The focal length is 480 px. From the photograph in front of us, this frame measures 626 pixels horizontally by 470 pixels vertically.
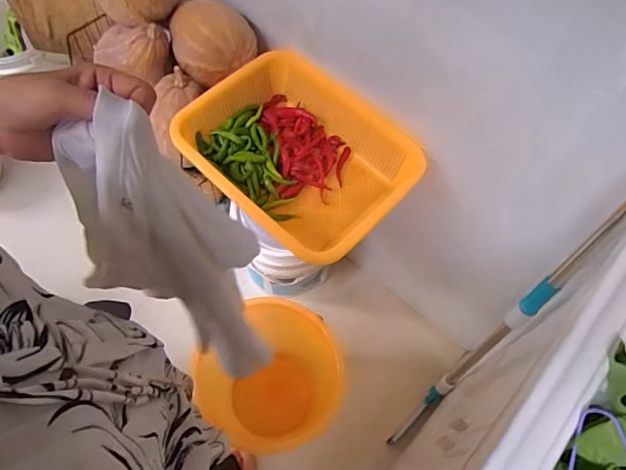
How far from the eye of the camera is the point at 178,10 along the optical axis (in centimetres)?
95.4

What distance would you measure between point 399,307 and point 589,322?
0.82 metres

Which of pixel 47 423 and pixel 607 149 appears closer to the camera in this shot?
pixel 47 423

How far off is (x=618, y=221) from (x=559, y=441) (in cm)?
29.7

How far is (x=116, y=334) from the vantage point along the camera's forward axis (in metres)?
0.33

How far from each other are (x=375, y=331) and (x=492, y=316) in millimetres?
356

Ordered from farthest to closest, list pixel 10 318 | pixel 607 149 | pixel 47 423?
1. pixel 607 149
2. pixel 10 318
3. pixel 47 423

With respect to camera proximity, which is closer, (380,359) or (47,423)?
(47,423)

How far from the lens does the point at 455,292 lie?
3.905 ft

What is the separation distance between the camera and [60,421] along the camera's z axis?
0.694 ft

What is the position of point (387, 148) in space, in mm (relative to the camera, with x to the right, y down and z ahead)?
(140, -162, 914)

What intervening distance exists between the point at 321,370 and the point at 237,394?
0.35 meters

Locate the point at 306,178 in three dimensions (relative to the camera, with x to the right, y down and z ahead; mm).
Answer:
(-14, -111, 947)

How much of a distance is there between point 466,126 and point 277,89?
38.9 centimetres

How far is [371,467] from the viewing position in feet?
4.06

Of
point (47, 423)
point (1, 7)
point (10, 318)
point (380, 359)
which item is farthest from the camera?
point (1, 7)

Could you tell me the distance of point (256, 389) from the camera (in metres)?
1.31

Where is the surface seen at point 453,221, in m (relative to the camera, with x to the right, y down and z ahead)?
(0.295, -0.027, 1.026)

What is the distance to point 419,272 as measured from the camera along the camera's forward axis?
1.26 meters

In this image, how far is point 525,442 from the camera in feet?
1.76

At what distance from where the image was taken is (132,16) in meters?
0.99

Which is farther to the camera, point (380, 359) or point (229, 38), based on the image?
point (380, 359)

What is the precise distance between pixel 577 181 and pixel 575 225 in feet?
0.27
